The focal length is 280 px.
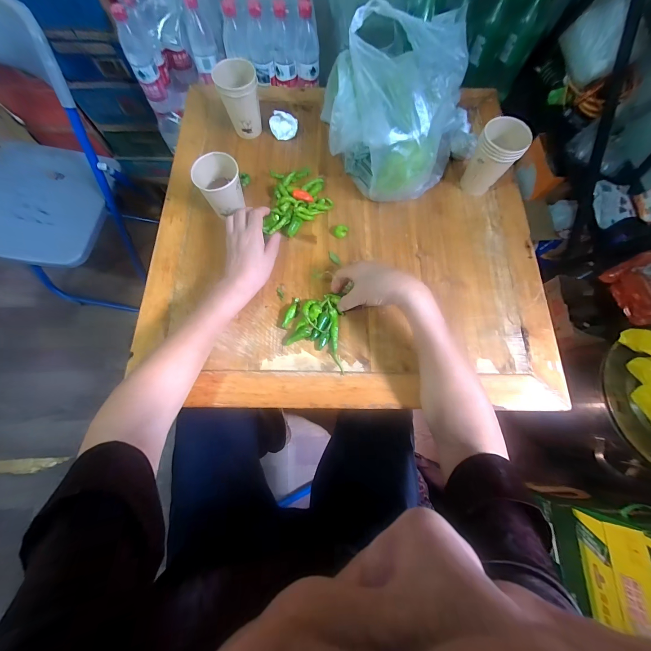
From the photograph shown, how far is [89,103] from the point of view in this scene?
0.877 metres

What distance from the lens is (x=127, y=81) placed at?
861 millimetres

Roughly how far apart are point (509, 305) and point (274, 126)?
55.2 centimetres

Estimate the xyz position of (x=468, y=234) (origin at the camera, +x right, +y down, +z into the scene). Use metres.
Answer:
(0.262, -0.168, 0.510)

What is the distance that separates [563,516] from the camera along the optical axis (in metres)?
0.730

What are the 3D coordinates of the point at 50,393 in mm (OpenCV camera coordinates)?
(-1103, 271, 1115)

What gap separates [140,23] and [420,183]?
848 mm

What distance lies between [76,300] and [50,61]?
0.810m

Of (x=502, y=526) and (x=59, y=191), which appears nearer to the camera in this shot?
(x=502, y=526)

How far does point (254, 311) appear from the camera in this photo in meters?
0.455

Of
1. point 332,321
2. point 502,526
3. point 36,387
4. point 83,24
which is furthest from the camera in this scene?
point 36,387

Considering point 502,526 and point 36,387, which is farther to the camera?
point 36,387

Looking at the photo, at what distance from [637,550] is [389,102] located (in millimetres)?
979

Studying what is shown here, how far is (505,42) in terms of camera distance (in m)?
0.876

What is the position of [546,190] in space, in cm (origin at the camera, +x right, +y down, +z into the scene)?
(77.4, -47.4, 97.6)

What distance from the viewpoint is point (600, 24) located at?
2.564 ft

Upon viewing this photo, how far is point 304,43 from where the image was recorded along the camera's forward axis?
723 mm

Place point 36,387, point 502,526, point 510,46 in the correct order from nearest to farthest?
point 502,526 → point 510,46 → point 36,387

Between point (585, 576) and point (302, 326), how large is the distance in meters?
0.951

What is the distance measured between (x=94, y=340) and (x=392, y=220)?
129.5 cm

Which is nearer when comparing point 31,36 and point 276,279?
point 276,279

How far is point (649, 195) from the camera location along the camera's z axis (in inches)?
31.72

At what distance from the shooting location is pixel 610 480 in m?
0.745
